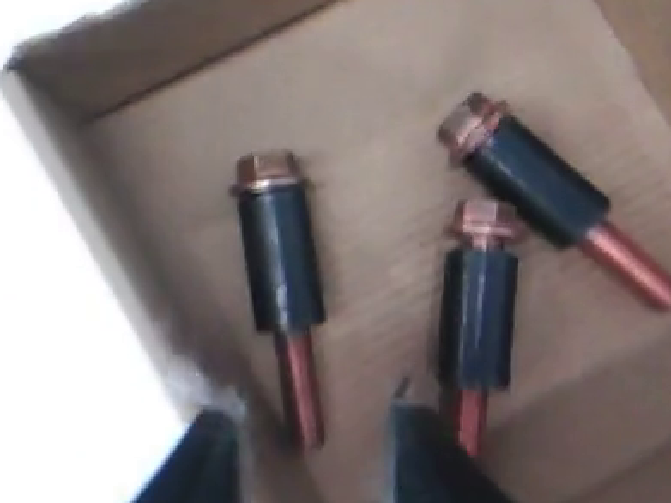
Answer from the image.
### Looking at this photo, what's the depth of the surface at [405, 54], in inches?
About 8.8 in.

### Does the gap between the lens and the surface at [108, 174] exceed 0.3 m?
no

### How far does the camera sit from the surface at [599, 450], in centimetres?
The depth is 21.9 cm.

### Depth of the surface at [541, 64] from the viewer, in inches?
Roughly 8.9 in.

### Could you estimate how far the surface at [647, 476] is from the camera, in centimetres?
It's about 21.1 cm away.

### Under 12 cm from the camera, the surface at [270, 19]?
no

